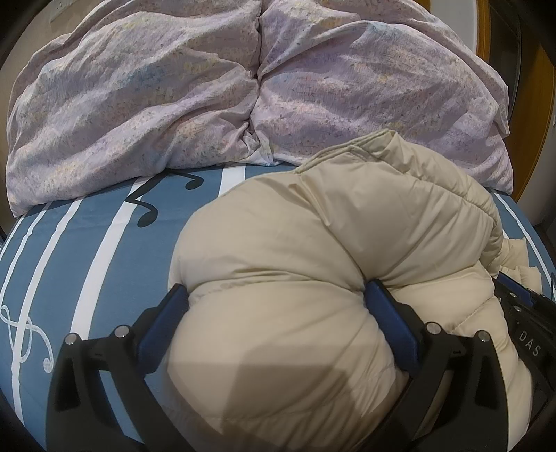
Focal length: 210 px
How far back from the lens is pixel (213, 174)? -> around 25.3 cm
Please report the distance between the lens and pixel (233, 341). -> around 6.5 cm
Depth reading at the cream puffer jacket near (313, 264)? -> around 8.5 cm
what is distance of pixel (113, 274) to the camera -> around 15.0 cm
